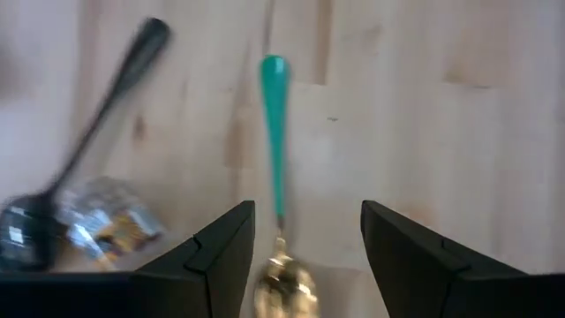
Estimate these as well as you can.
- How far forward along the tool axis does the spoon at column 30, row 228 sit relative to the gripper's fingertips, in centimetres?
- 5.5 centimetres
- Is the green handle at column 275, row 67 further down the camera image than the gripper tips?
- nope
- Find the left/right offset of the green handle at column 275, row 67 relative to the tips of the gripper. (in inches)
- 0.7 inches to the left
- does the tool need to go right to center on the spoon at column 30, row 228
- nope
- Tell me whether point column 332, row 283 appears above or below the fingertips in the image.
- below
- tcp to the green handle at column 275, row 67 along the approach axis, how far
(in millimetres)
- 115 millimetres
